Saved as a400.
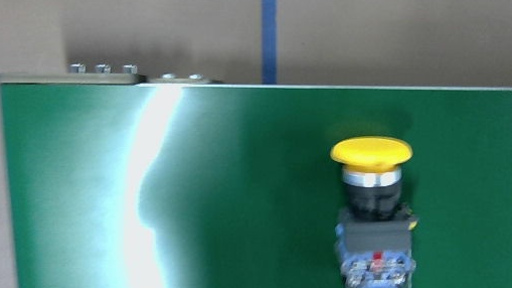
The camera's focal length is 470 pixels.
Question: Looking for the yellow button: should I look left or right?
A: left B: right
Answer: B

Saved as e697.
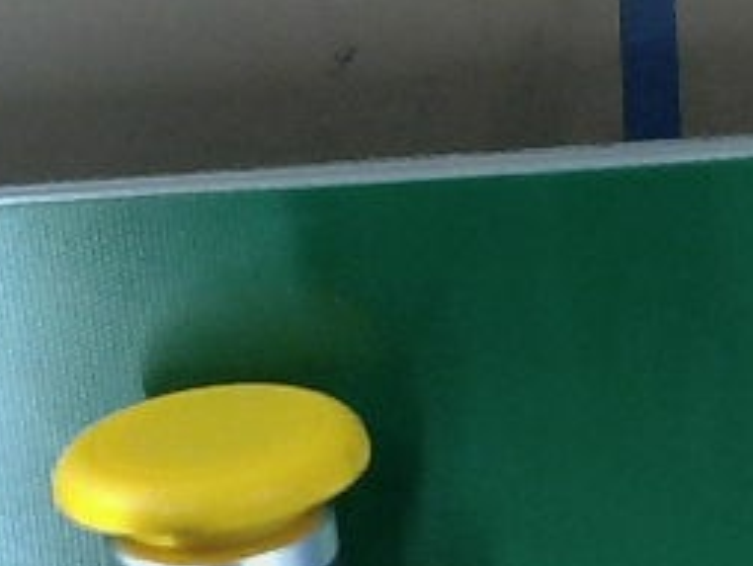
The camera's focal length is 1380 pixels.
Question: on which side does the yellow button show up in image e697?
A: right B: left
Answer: B

